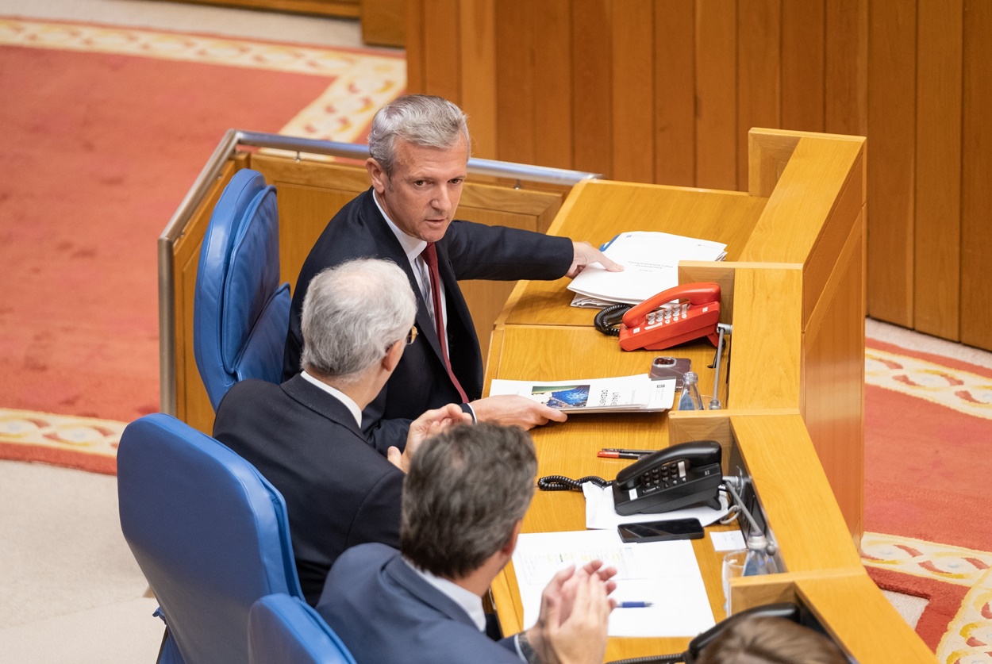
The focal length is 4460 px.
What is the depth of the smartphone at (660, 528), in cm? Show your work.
Opposite edges: (618, 532), (703, 527)
Physical span parallel to the image plane ≈ 16.8 cm
Apparent span = √((703 - 618)² + (532 - 527)²) = 85 px
Depth = focal length · physical span / apparent span = 4460 · 16.8 / 85 = 881.5 cm
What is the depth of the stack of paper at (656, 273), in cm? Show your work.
Opposite edges: (571, 304), (707, 240)
Physical span parallel to the image plane ≈ 33.2 cm
Apparent span = √((707 - 571)² + (304 - 240)²) = 150 px
Depth = focal length · physical span / apparent span = 4460 · 33.2 / 150 = 987.1 cm
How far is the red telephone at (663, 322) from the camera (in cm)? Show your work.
Opposite edges: (622, 319), (719, 313)
Physical span parallel to the image plane ≈ 20.7 cm
Apparent span = √((719 - 622)² + (319 - 313)²) = 97 px
Depth = focal length · physical span / apparent span = 4460 · 20.7 / 97 = 951.8 cm
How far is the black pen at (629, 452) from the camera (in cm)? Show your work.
Opposite edges: (598, 451), (652, 454)
Physical span parallel to the image plane ≈ 10.9 cm
Apparent span = √((652 - 598)² + (454 - 451)²) = 54 px
Depth = focal length · physical span / apparent span = 4460 · 10.9 / 54 = 900.3 cm
